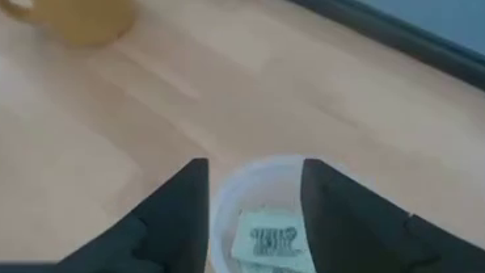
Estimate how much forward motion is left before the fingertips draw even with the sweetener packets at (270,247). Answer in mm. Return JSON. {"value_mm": 158}
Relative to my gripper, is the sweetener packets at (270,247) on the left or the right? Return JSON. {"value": "right"}
